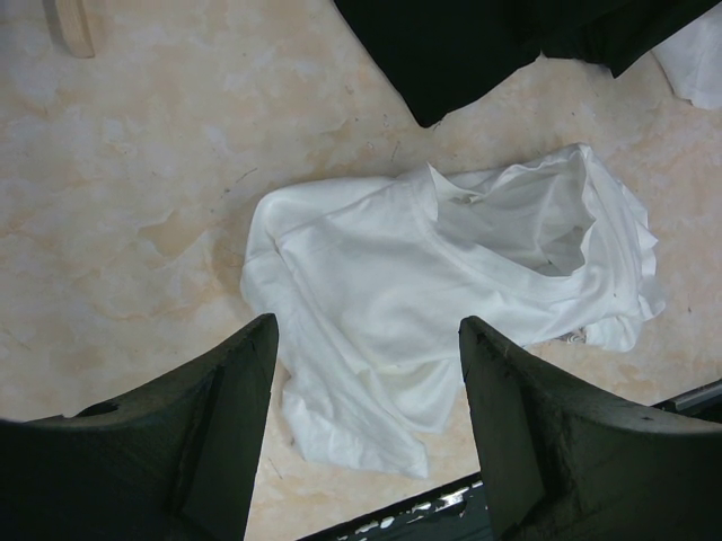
Can you tell how far point [364, 292] is from the camera?
a) 19.7 cm
b) 29.8 cm
=> b
Estimate depth: point [32, 230].
a) 28.4 cm
b) 6.1 cm
c) 13.2 cm
d) 2.8 cm
=> a
Point [660, 307] or point [450, 354], which one's closer?
a) point [660, 307]
b) point [450, 354]
=> b
Tell me the distance from the viewpoint to point [472, 478].
a) 38.5 cm
b) 81.8 cm
=> a
